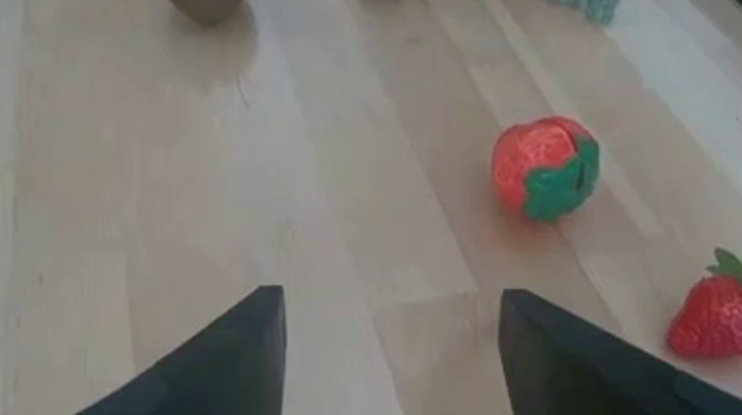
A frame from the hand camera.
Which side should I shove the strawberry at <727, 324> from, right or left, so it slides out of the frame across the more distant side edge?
right
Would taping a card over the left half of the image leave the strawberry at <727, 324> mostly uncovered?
yes
